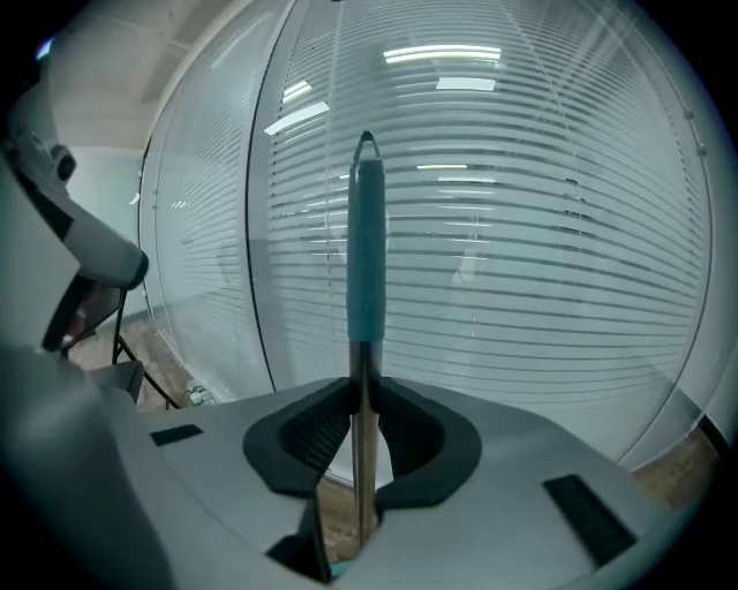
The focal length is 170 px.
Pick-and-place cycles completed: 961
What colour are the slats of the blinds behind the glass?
White or pale grey

How far into the scene is the spot at x=379, y=315, counting from the camera in mm?
The spot at x=379, y=315 sits about 101 millimetres away.

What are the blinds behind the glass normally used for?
They are used to block light and give privacy.

Checking: how far is the spot at x=400, y=191 from my camera right now in mm?
It's roughly 216 millimetres from the lens.

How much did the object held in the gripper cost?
The photo doesn't show its price, so I can't tell.

I'm trying to figure out if the spot located at x=366, y=254 or the spot at x=392, y=218 is closer to the camera. Which?
Closer: the spot located at x=366, y=254

What distance is there between the spot at x=379, y=315 and the spot located at x=366, y=254 in mm?
roughly 37 millimetres

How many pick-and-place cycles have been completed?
961 cycles

